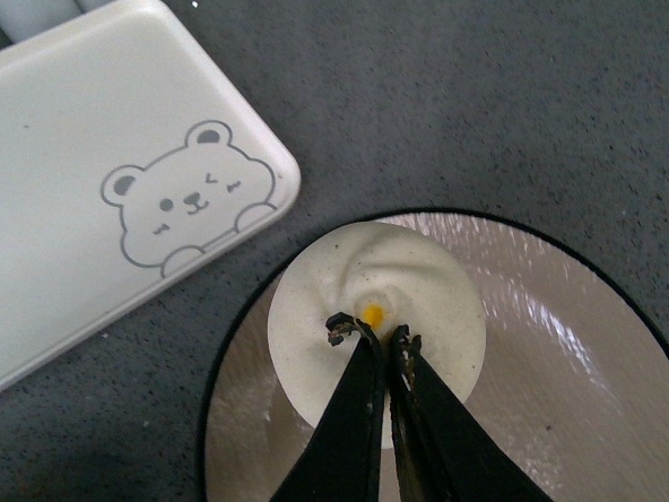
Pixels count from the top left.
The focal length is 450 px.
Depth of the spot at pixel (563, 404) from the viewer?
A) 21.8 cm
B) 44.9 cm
A

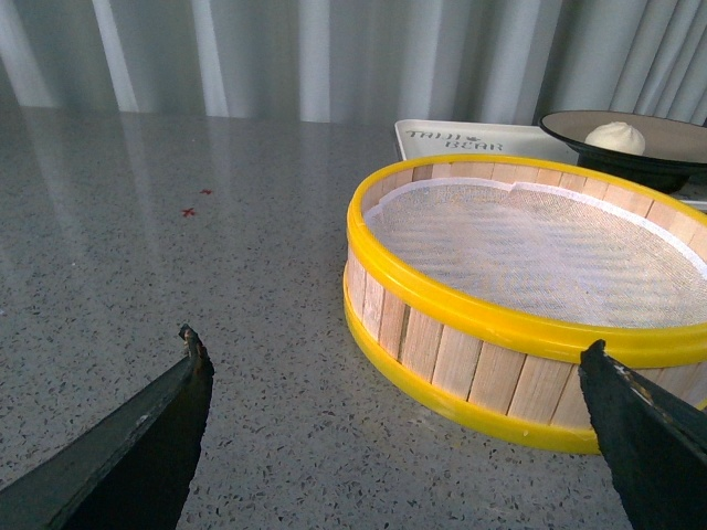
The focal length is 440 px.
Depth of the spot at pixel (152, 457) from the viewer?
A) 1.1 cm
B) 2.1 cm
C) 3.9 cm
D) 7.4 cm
D

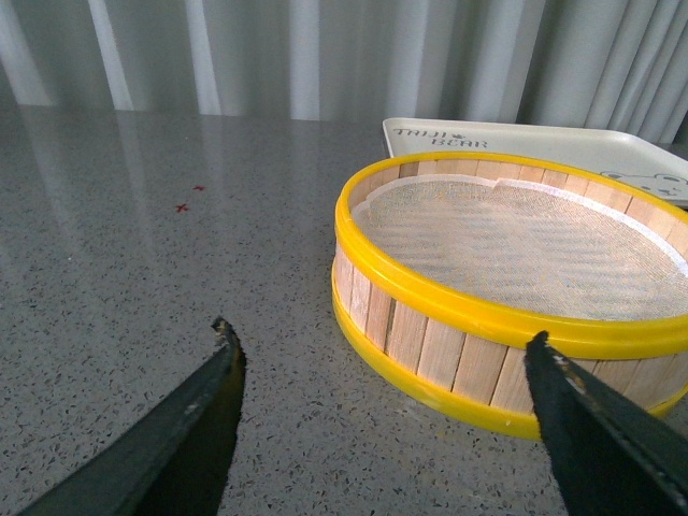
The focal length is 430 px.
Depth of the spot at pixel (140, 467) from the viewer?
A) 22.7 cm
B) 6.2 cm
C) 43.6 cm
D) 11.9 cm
B

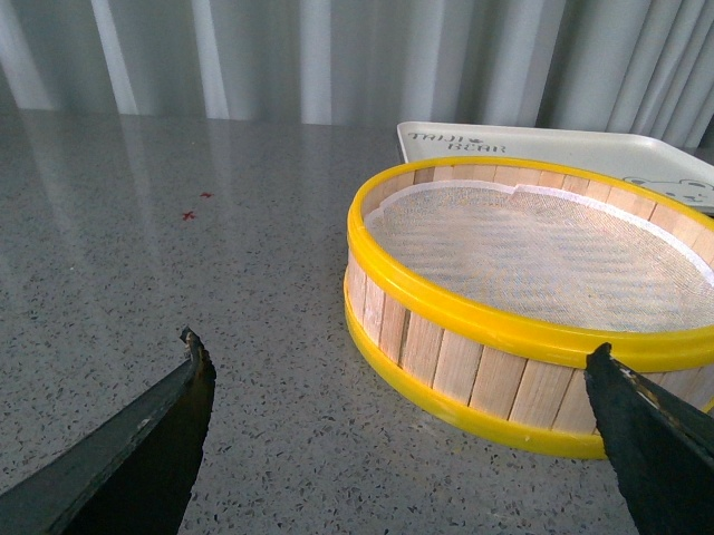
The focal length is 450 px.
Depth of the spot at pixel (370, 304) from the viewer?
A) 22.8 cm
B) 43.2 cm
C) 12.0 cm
A

